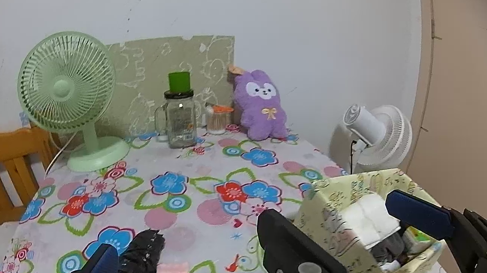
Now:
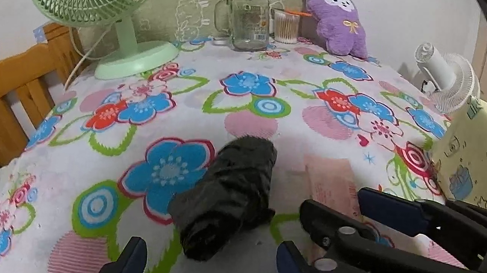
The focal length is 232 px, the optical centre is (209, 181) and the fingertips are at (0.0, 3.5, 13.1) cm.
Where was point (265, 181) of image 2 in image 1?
[153, 256]
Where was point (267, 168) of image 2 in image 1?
[154, 249]
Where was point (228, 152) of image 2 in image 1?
[136, 239]
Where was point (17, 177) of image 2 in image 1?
[17, 241]
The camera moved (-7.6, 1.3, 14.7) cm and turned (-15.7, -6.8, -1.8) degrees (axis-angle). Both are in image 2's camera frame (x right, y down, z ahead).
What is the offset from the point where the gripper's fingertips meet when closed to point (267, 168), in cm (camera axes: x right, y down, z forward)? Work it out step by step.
Match in image 1: (154, 249)
Lens distortion: small
Corrected for the turn = (154, 249) rotated by (15.7, 6.8, 1.8) degrees = (183, 182)
Disparity in x = 183 - 267 = -84 px
Pixels from centre = 183 - 209 = -26 px
Depth = (focal length · move right - pixels from centre · move ahead) / disparity = (232 · (-7.6) - (-26) · 14.7) / (-84) = (-1763.2 - (-382.2)) / (-84) = -1381 / (-84) = 16.4 cm
Right of the camera = (x - centre x) · depth / focal length = (267 - 209) · 16.4 / 232 = 4.1 cm
Down from the camera = (y - centre y) · depth / focal length = (168 - 181) · 16.4 / 232 = -0.9 cm
Offset = (right, down, depth) - fingertips = (4.1, -0.9, 16.4) - (0.0, 3.5, 13.1) = (4.1, -4.4, 3.3) cm
Is that point where the fingertips would close? no
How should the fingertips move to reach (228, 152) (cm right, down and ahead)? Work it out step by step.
Match in image 1: (136, 239)
Lens distortion: too large to triangulate
Depth by eye ≈ 16.7 cm
Right of the camera = (x - centre x) · depth / focal length = (228 - 209) · 16.7 / 232 = 1.4 cm
Down from the camera = (y - centre y) · depth / focal length = (152 - 181) · 16.7 / 232 = -2.1 cm
Offset = (right, down, depth) - fingertips = (1.4, -2.1, 16.7) - (0.0, 3.5, 13.1) = (1.4, -5.6, 3.6) cm
Is that point where the fingertips would close? no
